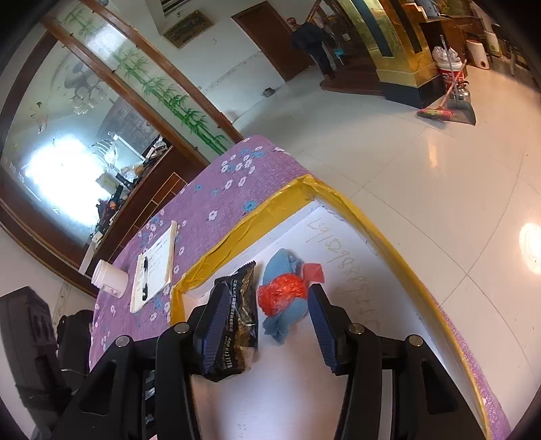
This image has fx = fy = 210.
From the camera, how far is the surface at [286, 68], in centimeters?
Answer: 349
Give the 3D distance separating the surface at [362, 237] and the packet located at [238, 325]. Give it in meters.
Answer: 0.14
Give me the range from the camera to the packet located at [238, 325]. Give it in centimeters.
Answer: 18
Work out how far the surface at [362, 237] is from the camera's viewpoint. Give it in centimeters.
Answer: 17
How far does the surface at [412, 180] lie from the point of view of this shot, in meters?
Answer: 0.96
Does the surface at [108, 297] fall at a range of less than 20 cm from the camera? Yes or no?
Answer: No.
